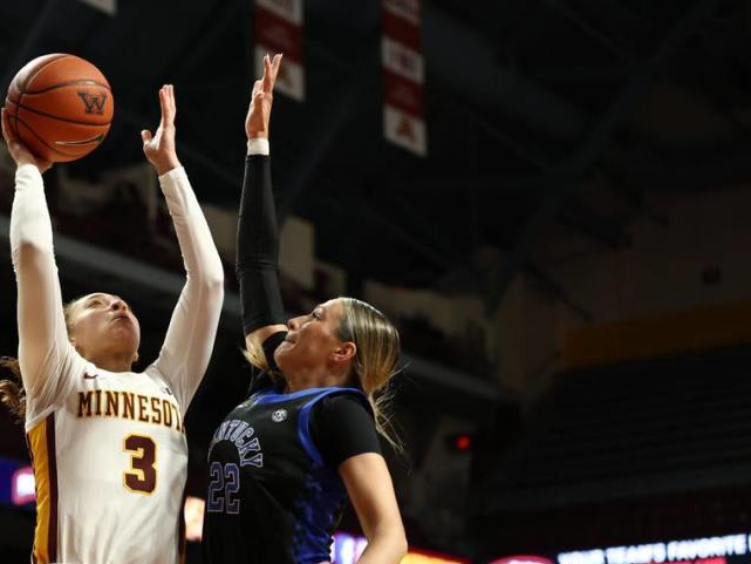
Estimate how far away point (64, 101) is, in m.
4.105
